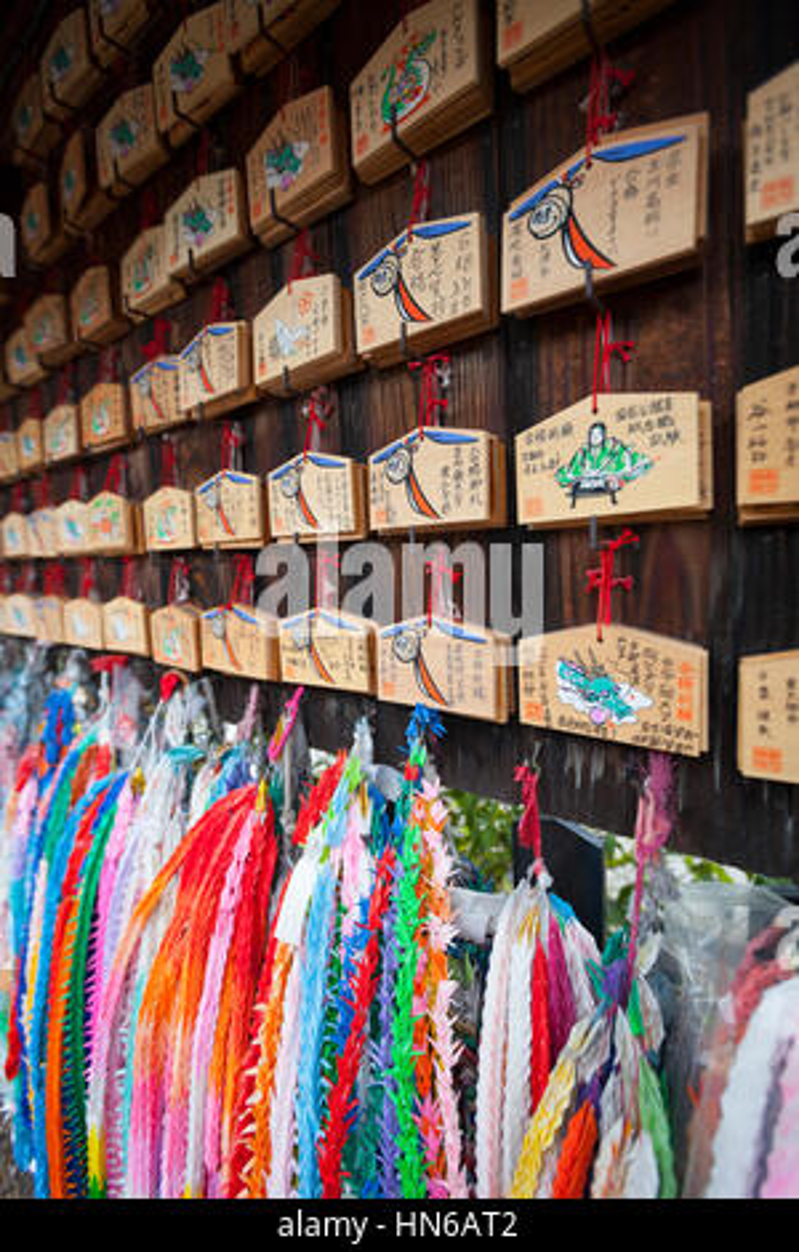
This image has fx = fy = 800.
Of the spot at pixel 541,582 and the spot at pixel 797,534, the lower depth value goes to the spot at pixel 797,534.
The real-world distance between the wooden prayer tablet located at 608,217 and the spot at pixel 797,534 is approximately twenty-two centimetres.
Looking through the camera, the wooden prayer tablet located at 608,217 is about forty-eight centimetres away.
The direct distance between the spot at pixel 589,169 and the spot at pixel 699,771 works out to thirty-seven centimetres.
